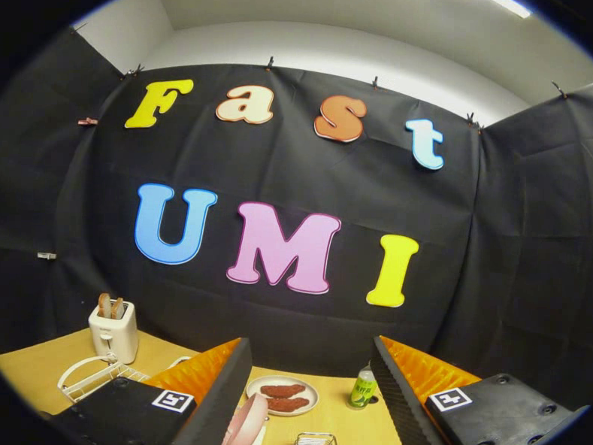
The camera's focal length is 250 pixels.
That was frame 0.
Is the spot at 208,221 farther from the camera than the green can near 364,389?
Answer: Yes.
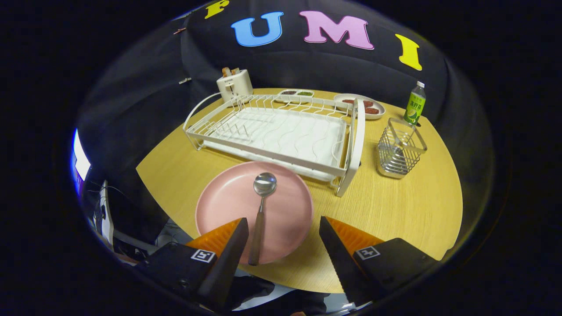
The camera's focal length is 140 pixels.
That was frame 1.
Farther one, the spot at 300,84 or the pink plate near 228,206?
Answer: The spot at 300,84.
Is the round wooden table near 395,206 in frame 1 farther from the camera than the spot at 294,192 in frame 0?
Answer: No.
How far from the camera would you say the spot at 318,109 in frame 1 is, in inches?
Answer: Approx. 18.0 inches.
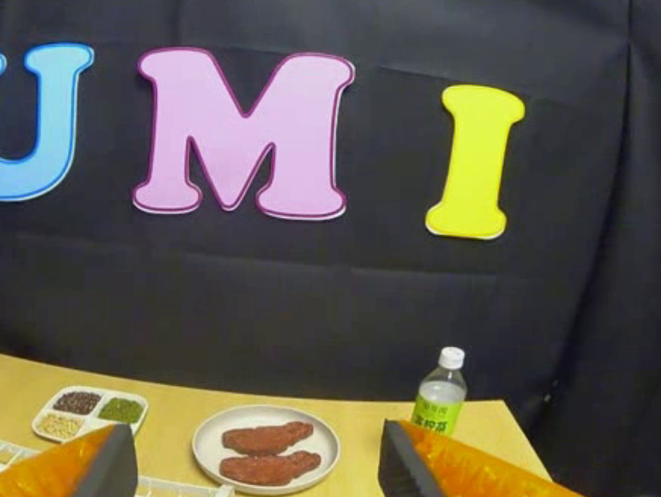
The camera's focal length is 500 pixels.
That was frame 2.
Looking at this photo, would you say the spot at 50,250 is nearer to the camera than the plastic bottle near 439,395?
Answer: No.
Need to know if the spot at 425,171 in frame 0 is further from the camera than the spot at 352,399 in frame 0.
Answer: Yes.
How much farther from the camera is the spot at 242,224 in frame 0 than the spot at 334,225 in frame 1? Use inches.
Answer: 27.0 inches.
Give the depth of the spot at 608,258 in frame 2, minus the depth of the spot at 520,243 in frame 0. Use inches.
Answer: 11.3 inches.
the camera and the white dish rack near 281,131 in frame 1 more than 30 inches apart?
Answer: No.
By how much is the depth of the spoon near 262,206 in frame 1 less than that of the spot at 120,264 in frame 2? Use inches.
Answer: 22.2 inches.
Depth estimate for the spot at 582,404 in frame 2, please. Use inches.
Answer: Approx. 35.6 inches.
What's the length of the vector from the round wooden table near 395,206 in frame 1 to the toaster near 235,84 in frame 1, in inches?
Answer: Approx. 25.9 inches.
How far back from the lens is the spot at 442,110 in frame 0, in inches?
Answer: Approx. 35.1 inches.
